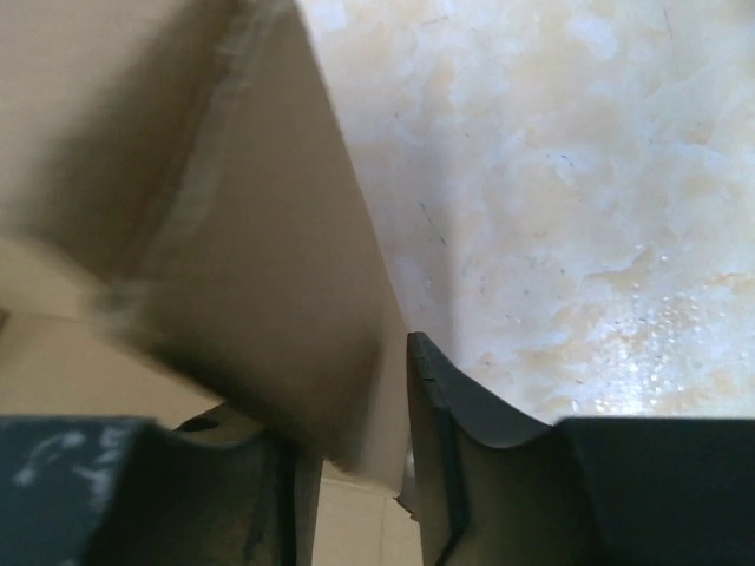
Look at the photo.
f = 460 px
**Is it a move to the right to line the TCP up with the cardboard near (195, 195)?**
No

